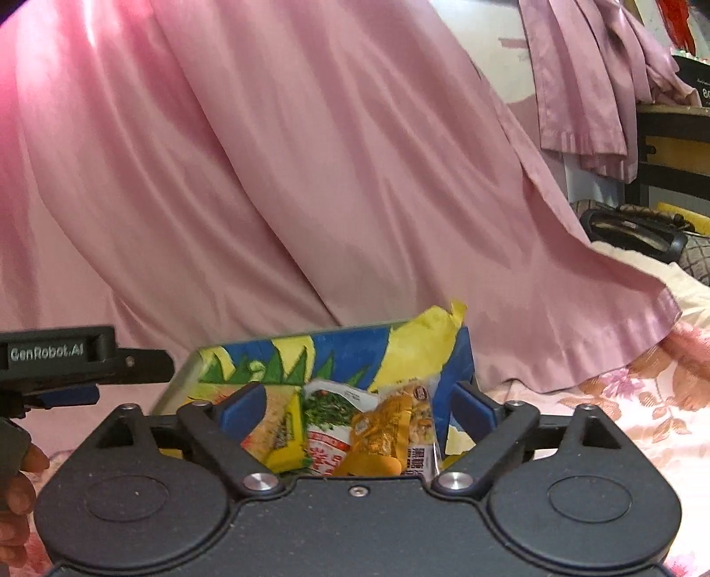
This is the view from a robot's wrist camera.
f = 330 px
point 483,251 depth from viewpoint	14.7 inches.
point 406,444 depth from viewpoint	9.0 inches.
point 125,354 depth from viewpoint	5.4 inches.
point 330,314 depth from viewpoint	17.7 inches.
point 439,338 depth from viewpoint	14.1 inches.
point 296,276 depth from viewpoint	17.4 inches.
